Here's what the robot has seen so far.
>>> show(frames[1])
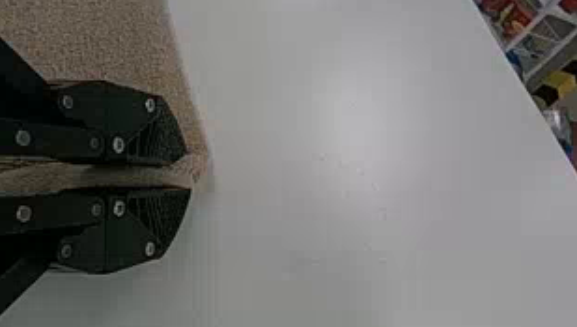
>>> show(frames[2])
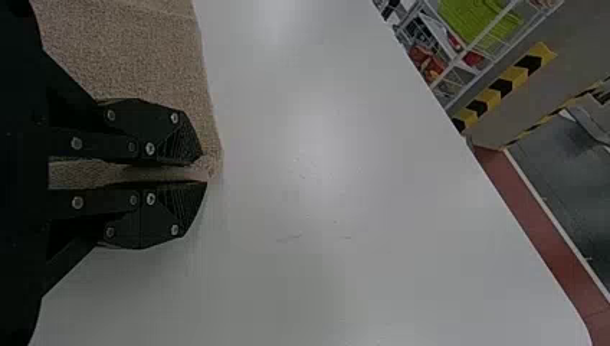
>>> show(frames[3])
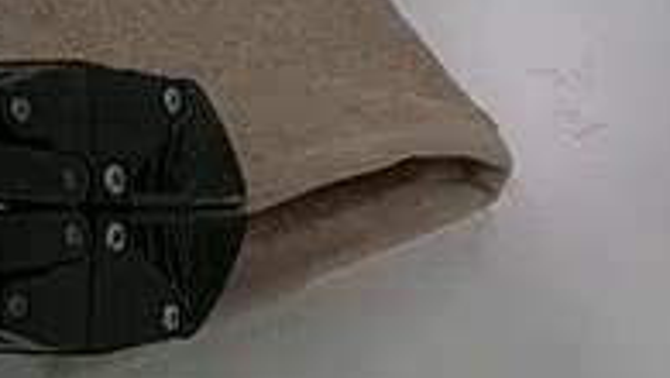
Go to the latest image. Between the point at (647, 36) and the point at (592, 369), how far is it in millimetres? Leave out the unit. 184
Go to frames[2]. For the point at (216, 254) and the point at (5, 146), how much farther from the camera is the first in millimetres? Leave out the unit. 98
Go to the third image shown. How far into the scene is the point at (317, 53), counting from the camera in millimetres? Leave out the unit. 290
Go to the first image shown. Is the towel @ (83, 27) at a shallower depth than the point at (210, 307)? no
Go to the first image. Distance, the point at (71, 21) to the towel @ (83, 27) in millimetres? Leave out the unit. 6
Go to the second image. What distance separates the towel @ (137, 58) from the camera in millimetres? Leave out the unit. 226
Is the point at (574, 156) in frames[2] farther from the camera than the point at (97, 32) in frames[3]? yes
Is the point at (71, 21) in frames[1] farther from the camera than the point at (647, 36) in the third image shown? no
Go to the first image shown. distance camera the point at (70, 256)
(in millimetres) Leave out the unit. 135
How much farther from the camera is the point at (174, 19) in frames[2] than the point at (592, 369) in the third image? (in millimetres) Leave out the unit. 40
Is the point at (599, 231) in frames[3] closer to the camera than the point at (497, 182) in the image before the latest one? yes
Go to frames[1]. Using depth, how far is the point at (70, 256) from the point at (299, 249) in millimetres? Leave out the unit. 115
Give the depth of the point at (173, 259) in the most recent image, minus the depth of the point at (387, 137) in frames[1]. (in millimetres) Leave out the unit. -120
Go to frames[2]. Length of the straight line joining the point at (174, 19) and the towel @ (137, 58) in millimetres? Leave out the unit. 67
